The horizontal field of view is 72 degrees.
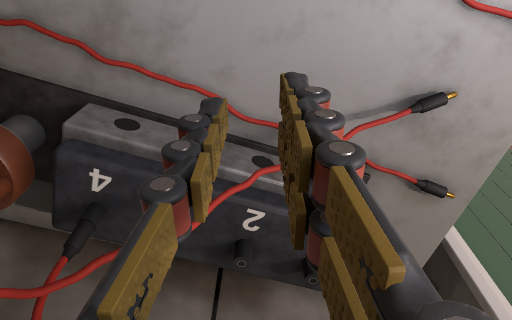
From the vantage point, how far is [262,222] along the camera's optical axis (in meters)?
0.396

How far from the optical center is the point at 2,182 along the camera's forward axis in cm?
36.2

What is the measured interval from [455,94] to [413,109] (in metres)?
0.058

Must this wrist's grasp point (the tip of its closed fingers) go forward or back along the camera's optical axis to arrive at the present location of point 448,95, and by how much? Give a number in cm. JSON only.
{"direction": "forward", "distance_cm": 25.7}

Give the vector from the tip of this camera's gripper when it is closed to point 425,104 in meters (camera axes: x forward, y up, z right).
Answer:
(0.248, 0.052, 0.203)

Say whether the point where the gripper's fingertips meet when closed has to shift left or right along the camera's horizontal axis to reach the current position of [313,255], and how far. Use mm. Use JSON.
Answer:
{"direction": "right", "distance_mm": 21}

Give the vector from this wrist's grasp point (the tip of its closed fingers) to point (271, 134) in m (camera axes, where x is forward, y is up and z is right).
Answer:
(0.298, 0.020, 0.022)

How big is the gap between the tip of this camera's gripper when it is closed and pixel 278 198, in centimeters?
24.5

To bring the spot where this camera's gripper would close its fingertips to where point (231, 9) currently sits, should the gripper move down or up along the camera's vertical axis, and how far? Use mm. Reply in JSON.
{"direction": "up", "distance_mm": 154}

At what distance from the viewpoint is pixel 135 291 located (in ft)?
0.271

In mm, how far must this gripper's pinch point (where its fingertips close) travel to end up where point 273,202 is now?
236

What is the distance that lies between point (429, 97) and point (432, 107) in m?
0.013

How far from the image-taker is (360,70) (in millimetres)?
422

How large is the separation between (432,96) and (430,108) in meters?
0.015

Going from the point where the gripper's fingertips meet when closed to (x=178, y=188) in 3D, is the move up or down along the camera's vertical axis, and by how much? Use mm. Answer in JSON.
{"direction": "down", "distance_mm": 23}

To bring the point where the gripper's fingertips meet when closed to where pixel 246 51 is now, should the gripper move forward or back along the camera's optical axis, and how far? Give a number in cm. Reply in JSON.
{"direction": "forward", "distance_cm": 24.6}

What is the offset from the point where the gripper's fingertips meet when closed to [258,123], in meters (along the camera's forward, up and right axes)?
(0.283, 0.033, 0.005)

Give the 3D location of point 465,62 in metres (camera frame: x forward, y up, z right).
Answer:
(0.415, 0.115, 0.248)

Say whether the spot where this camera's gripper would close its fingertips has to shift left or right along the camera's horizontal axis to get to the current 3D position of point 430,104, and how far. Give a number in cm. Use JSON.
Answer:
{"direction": "right", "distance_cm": 20.9}

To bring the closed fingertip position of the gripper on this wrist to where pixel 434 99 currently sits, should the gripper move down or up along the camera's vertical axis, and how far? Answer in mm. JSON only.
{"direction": "up", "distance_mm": 58}
